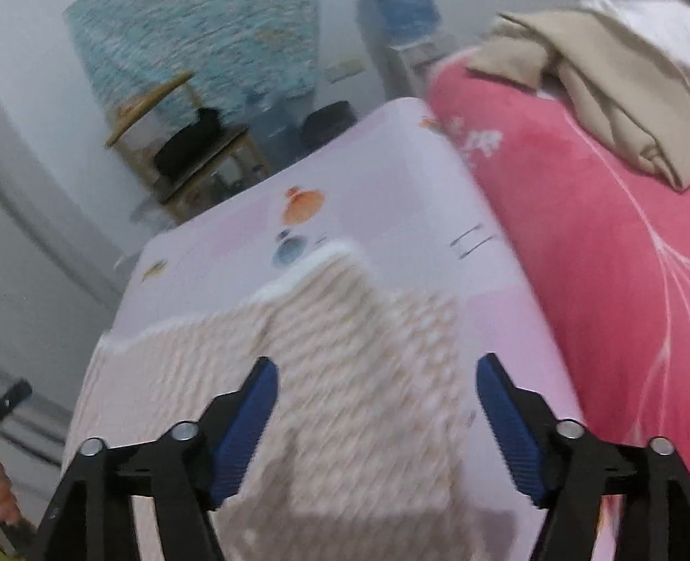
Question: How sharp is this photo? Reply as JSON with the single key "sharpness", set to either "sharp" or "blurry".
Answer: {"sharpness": "blurry"}

Question: how far away is the point at (278, 259) from the camera in this shot
(in millimeters)
Answer: 369 millimetres.

Question: What depth would a depth sensor at the camera report for the point at (668, 355) (millimeters)?
Answer: 119 millimetres.

Question: Check the photo: how much farther is the point at (543, 114) than the pink blanket @ (649, 244) (millimeters)?
Answer: 107 millimetres.

Question: I'd like the distance from the camera to the point at (264, 115). (in millimeters)
Answer: 1381 millimetres.

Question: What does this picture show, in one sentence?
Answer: It shows a cream and tan knitted cloth lying on a pale surface beneath black and blue grippers, with a pink covering alongside and a wooden chair behind.

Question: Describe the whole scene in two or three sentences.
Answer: A pair of black and blue grippers reaches over a pale surface decorated with small printed shapes, where a cream and tan knitted cloth is spread out. To the right is a pink fabric-covered surface with a beige cloth lying on it. In the background there is a wooden chair with something dark on it, near a wall with a blue-green patterned cloth.

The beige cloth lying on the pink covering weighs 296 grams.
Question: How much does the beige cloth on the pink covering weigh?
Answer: 296 grams

